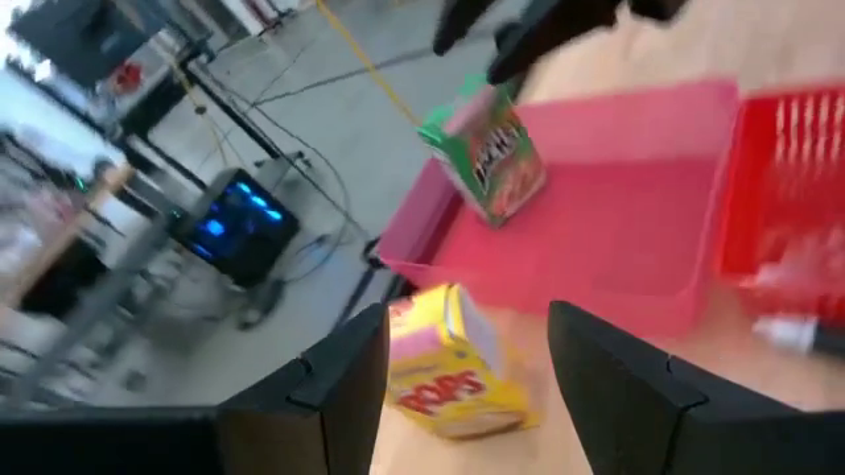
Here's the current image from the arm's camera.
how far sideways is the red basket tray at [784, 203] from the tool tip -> Maybe 231 millimetres to the right.
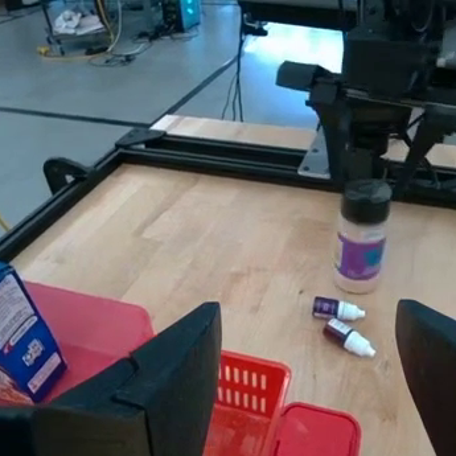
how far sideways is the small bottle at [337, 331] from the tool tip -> Maybe 52 millimetres to the right.
